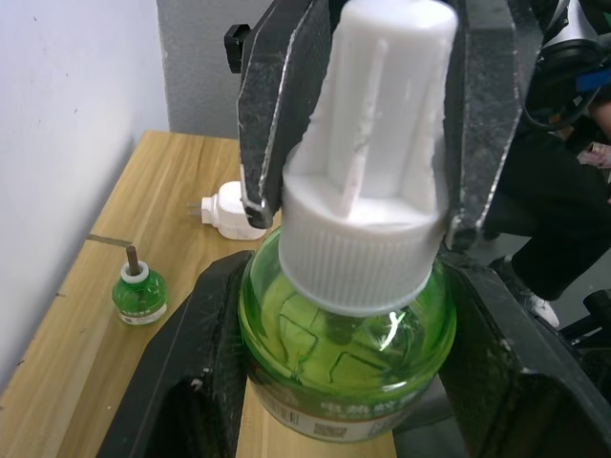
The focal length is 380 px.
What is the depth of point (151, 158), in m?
0.50
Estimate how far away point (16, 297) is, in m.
0.28
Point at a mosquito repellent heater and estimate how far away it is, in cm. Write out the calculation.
Location: (234, 209)
Edges: (216, 193), (241, 240)
Apparent span = sqrt((241 - 216)^2 + (240 - 193)^2) = 53 px
True span: about 5.5 cm
Distance = focal length * true span / apparent span = 380 * 5.5 / 53 = 39.4 cm
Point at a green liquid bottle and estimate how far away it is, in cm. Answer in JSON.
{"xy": [344, 344], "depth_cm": 6.4}
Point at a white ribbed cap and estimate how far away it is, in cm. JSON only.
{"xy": [368, 182], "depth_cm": 5.4}
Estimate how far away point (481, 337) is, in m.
0.06
